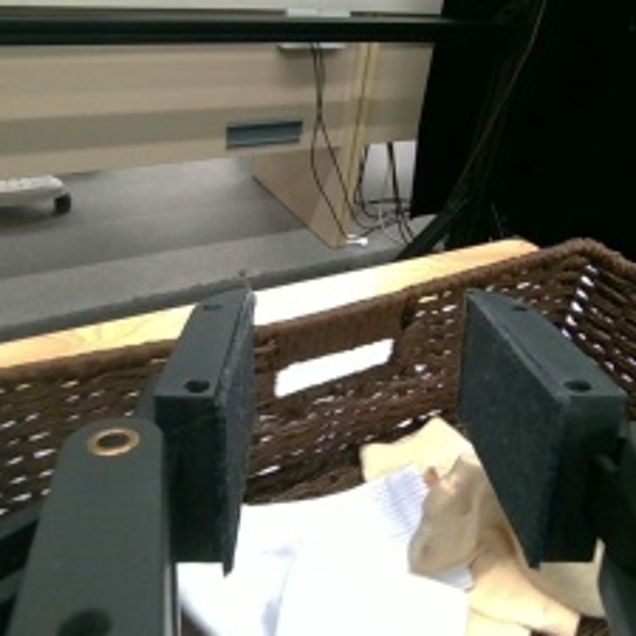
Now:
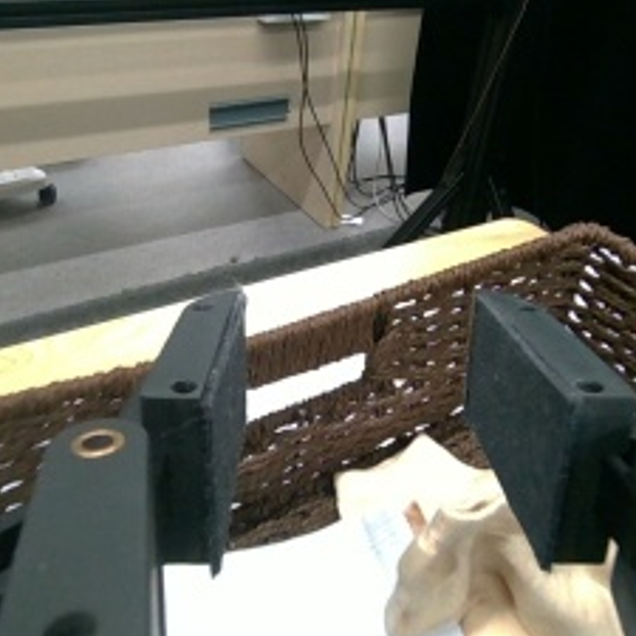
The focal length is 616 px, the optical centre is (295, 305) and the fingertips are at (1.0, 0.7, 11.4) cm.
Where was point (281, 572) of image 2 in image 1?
[314, 524]
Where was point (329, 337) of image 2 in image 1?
[365, 321]
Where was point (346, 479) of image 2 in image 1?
[371, 450]
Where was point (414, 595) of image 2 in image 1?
[435, 528]
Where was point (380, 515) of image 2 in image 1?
[401, 478]
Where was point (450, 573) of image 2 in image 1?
[466, 513]
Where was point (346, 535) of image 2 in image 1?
[370, 495]
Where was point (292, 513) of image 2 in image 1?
[323, 477]
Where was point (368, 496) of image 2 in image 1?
[390, 465]
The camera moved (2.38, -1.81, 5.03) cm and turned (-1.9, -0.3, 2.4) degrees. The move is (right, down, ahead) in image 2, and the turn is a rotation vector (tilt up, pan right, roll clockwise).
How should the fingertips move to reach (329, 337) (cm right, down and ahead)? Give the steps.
Match in image 1: (365, 321)
Lens distortion: small
With the camera's turn undone = (365, 321) rotated by (1.9, 0.3, -2.4) degrees = (368, 298)
Shift in x = 368 - 329 = 39 px
Pixels from centre = 368 - 295 = 73 px
Depth = (focal length * move right - pixels from centre * move ahead) / shift = (616 * 2.38 - 73 * 5.03) / 39 = (1466.08 - 367.19) / 39 = 1098.89 / 39 = 28.2 cm
Right of the camera = (x - centre x) * depth / focal length = (329 - 295) * 28.2 / 616 = 1.6 cm
Down from the camera = (y - centre y) * depth / focal length = (337 - 305) * 28.2 / 616 = 1.5 cm
From the fingertips = (right, down, depth) - fingertips = (1.6, 1.5, 28.2) - (1.0, 0.7, 11.4) = (0.6, 0.8, 16.8) cm
Is that point where the fingertips would close? no
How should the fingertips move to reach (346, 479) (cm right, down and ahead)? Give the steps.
Match in image 1: (371, 450)
Lens distortion: small
With the camera's turn undone = (371, 450) rotated by (1.9, 0.3, -2.4) degrees = (379, 425)
Shift in y = 425 - 479 = -54 px
Pixels from centre = 425 - 305 = 120 px
Depth = (focal length * move down - pixels from centre * move ahead) / shift = (616 * (-1.81) - 120 * 5.03) / (-54) = (-1114.96 - 603.6) / (-54) = -1718.56 / (-54) = 31.8 cm
Right of the camera = (x - centre x) * depth / focal length = (346 - 295) * 31.8 / 616 = 2.6 cm
Down from the camera = (y - centre y) * depth / focal length = (479 - 305) * 31.8 / 616 = 9.0 cm
From the fingertips = (right, down, depth) - fingertips = (2.6, 9.0, 31.8) - (1.0, 0.7, 11.4) = (1.6, 8.3, 20.4) cm
Is that point where the fingertips would close? no
